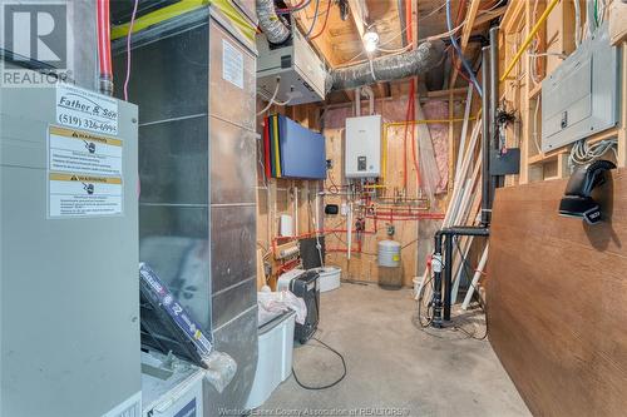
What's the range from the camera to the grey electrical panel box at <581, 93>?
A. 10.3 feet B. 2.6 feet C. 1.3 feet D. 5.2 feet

D

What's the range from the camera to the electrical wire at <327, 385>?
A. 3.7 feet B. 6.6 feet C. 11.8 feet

B

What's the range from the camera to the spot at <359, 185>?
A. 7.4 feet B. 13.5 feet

B

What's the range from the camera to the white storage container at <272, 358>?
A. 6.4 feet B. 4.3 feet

A

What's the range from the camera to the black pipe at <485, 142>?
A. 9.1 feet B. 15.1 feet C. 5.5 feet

A

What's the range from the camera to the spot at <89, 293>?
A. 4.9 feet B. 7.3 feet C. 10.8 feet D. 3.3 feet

D

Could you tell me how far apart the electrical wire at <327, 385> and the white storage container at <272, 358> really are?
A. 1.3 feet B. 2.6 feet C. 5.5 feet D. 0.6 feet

A

